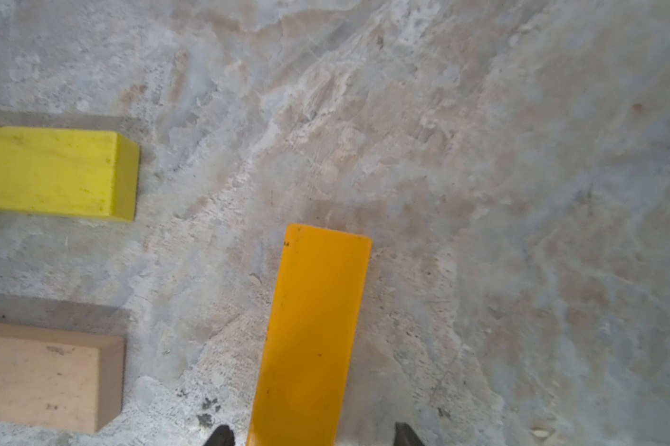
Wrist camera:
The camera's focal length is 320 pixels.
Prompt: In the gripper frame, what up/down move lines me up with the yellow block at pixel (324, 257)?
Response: 40 mm up.

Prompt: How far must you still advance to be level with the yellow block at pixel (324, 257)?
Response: Approximately 31 mm.

